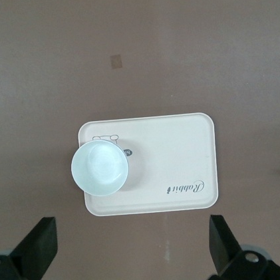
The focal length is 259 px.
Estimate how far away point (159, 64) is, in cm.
57.5
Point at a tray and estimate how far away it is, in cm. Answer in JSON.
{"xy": [182, 159], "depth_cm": 58.8}
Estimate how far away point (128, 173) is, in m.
0.593
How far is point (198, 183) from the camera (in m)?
0.591
